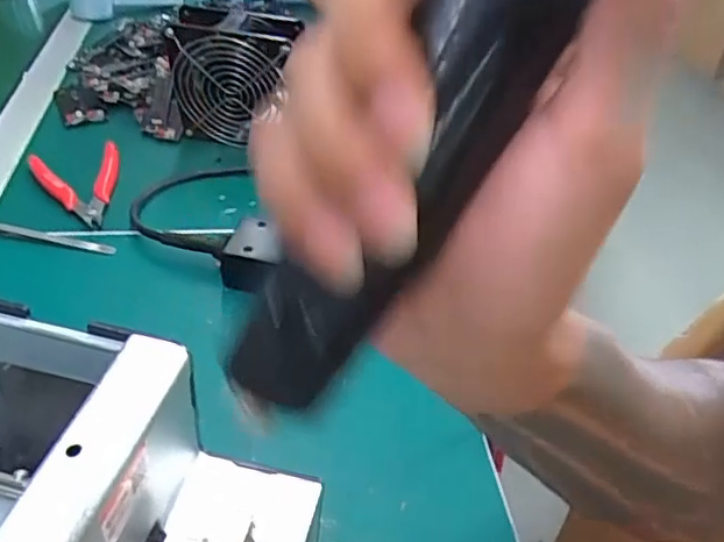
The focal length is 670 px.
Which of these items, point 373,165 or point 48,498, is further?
point 48,498

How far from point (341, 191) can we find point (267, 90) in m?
0.486

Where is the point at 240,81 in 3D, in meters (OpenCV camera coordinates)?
(-0.109, -0.169, 0.601)

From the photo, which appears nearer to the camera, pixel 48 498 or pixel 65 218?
pixel 48 498

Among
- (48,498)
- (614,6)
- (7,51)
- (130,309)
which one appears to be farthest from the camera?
(7,51)

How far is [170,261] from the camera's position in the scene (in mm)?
507

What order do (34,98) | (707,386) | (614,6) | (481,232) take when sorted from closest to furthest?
(614,6)
(481,232)
(707,386)
(34,98)

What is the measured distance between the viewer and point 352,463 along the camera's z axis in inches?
14.41

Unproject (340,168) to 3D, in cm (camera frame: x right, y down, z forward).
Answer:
(-0.5, -2.3, 14.9)

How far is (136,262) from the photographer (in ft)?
1.678

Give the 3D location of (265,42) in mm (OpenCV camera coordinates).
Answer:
(-81, -193, 568)

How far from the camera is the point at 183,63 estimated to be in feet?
1.995

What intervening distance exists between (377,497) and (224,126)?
0.410m

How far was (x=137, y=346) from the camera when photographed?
0.244 meters

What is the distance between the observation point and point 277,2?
995 mm

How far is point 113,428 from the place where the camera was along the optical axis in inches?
8.69

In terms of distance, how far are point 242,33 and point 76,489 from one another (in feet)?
1.475

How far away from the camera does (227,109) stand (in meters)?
0.625

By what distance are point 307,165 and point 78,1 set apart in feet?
2.946

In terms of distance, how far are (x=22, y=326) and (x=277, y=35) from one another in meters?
0.384

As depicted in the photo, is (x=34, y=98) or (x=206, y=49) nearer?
(x=206, y=49)

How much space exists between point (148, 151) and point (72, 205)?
0.344 ft

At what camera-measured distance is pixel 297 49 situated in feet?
0.542
